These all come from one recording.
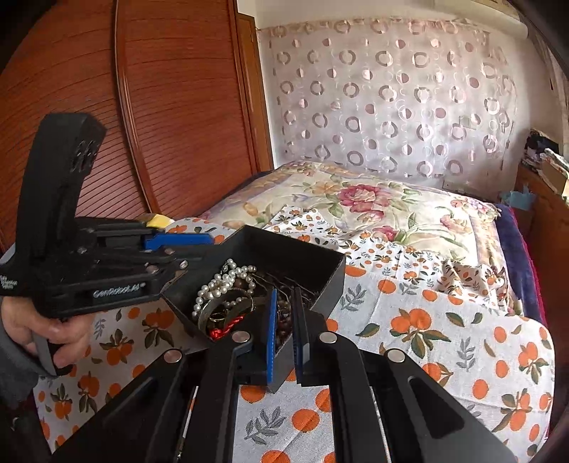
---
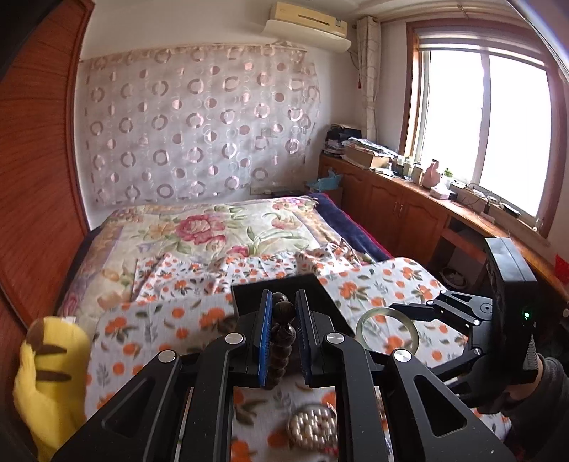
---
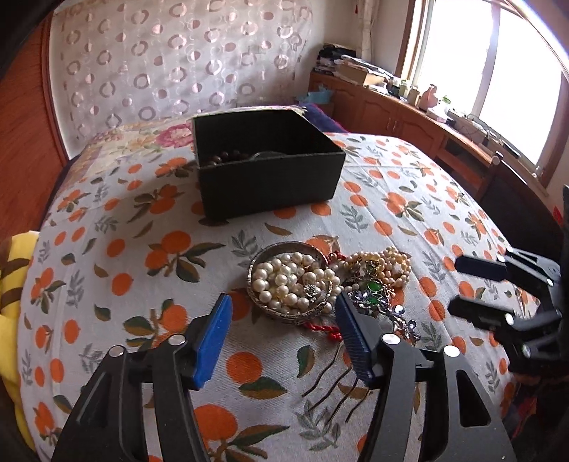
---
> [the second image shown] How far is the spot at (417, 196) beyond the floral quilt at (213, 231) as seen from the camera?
Around 21.3 cm, I think.
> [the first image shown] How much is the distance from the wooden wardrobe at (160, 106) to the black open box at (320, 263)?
approx 94.3 cm
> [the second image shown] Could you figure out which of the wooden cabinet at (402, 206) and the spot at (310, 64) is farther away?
Probably the spot at (310, 64).
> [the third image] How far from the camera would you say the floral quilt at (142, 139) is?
Somewhere near 84.8 cm.
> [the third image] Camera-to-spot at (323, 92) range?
Depth: 154.7 cm.
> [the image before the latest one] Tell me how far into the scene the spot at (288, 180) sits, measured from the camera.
It's about 220.7 cm away.
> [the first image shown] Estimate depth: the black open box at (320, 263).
Its depth is about 20.8 cm.
